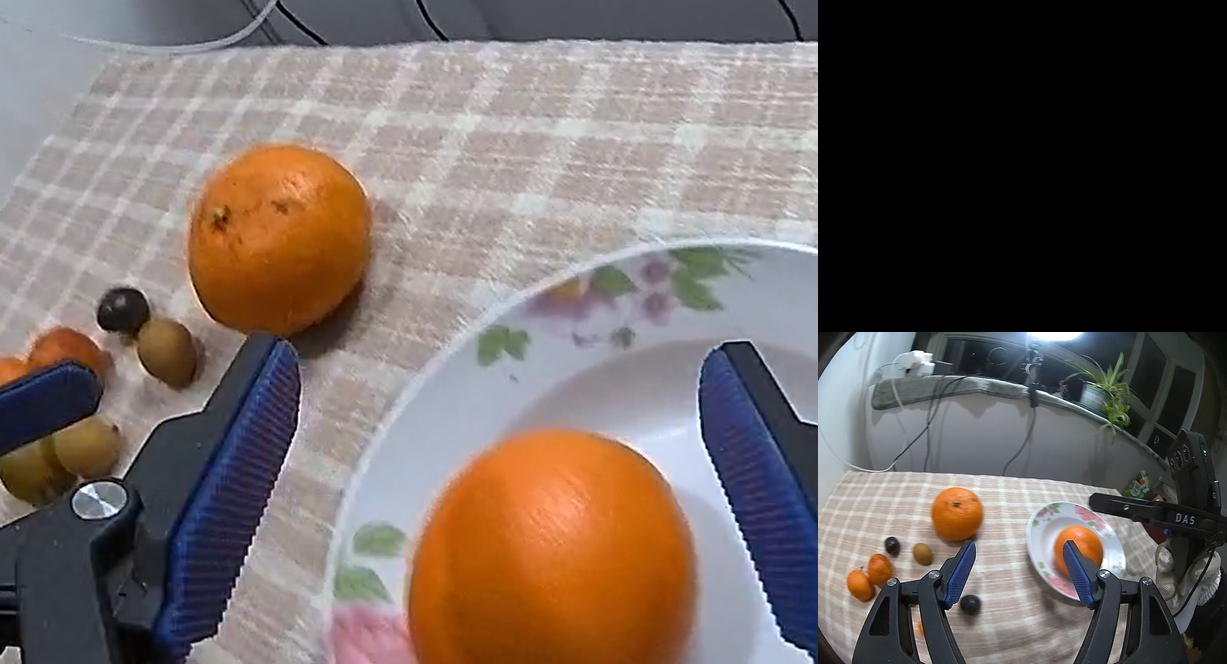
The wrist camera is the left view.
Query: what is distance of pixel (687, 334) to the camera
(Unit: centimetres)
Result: around 19.8 centimetres
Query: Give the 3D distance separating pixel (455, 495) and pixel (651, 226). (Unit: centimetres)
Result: around 13.0 centimetres
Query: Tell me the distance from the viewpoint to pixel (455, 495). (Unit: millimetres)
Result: around 160 millimetres
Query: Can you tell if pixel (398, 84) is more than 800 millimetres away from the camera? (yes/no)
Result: no
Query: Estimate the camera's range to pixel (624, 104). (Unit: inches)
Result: around 10.8 inches
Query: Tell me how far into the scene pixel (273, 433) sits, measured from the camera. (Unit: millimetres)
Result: around 111 millimetres
